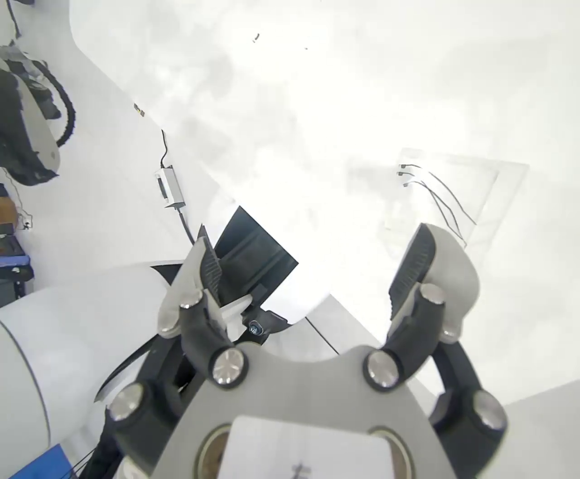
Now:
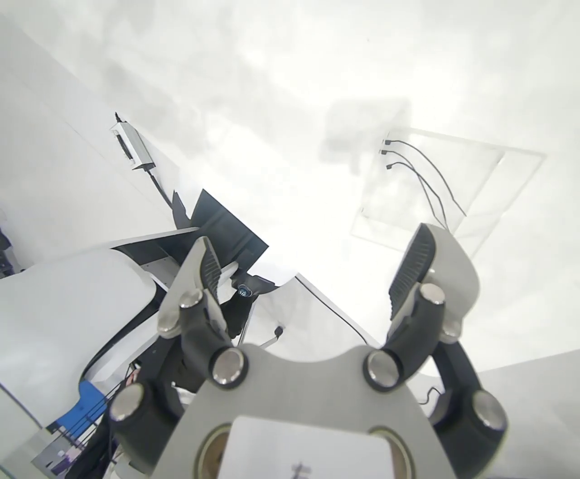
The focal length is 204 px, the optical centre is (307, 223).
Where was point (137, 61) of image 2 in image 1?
[210, 115]
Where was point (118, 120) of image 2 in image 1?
[162, 167]
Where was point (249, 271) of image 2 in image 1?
[262, 306]
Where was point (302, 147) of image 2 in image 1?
[332, 172]
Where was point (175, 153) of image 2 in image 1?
[224, 180]
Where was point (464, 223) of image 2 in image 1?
[475, 232]
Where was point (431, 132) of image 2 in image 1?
[438, 157]
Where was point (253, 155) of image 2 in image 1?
[290, 179]
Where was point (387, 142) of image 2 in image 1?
[402, 166]
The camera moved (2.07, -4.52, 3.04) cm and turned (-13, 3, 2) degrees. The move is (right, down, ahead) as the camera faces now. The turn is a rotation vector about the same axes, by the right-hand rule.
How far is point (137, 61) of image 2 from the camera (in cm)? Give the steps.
Same point in image 1: (210, 115)
Lens distortion: small
Without the rotation = (210, 115) rotated by (13, -3, -2) degrees = (173, 46)
Disparity in x = 173 - 137 = 36 px
Pixels from centre = 173 - 307 = -134 px
Depth = (focal length × move right - pixels from centre × move ahead) / disparity = (204 × 2.07 - (-134) × 3.04) / 36 = (422.28 - (-407.36)) / 36 = 829.64 / 36 = 23.0 cm
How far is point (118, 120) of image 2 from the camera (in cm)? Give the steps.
Same point in image 1: (162, 167)
Lens distortion: small
Without the rotation = (162, 167) rotated by (13, -3, -2) degrees = (127, 115)
Disparity in x = 127 - 118 = 9 px, too small to triangulate
Depth by eye ≈ 122.8 cm
